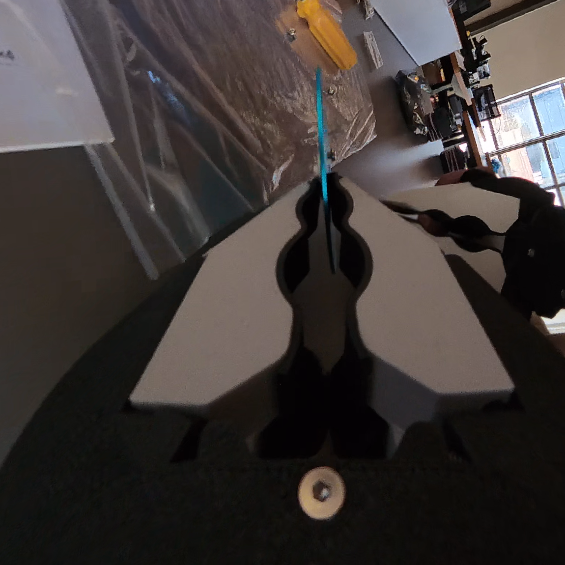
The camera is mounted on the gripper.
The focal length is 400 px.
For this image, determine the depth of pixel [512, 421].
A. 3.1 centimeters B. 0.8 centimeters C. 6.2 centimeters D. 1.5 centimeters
C.
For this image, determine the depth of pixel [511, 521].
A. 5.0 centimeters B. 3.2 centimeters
A.
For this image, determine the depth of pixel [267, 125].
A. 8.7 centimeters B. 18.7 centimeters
B.
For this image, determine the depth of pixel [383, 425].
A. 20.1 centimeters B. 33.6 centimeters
A.
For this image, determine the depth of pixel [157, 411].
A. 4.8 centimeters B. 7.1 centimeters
B.
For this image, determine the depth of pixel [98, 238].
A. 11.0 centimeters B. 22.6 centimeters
A.
